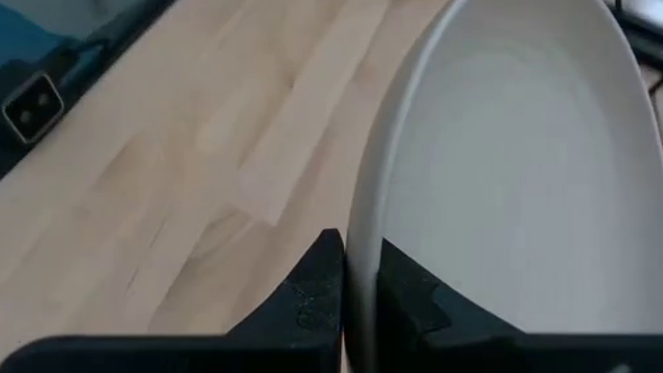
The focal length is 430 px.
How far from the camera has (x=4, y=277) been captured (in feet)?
0.89

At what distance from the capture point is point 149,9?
1.337 ft

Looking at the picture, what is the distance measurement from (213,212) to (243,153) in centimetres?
6.0

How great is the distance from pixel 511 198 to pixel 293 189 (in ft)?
0.72

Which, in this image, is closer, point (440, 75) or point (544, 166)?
point (440, 75)

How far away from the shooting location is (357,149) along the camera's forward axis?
0.39 m

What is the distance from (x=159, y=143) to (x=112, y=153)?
3.7 cm

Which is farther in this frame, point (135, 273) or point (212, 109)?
point (212, 109)

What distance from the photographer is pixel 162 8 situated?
412 mm

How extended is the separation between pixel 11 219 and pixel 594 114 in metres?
0.36

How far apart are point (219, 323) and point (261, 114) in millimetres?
183

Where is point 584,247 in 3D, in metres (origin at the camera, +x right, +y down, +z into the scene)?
(0.101, 0.024, 0.174)

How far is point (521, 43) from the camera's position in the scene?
161 mm

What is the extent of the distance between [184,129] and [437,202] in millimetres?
273

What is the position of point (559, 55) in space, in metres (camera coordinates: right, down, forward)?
(0.090, -0.052, 0.169)

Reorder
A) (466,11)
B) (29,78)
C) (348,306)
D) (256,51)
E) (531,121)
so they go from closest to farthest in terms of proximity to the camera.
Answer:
(348,306)
(466,11)
(531,121)
(29,78)
(256,51)

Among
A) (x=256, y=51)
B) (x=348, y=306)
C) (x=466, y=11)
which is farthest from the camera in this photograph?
(x=256, y=51)

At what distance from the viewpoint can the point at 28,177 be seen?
0.998ft

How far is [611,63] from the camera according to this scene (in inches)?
6.97

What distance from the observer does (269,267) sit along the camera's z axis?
0.32m

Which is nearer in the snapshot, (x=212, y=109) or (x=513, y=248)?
(x=513, y=248)

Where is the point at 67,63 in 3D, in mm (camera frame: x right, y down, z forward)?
(-213, -99, 328)

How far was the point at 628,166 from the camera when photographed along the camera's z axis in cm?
18.5
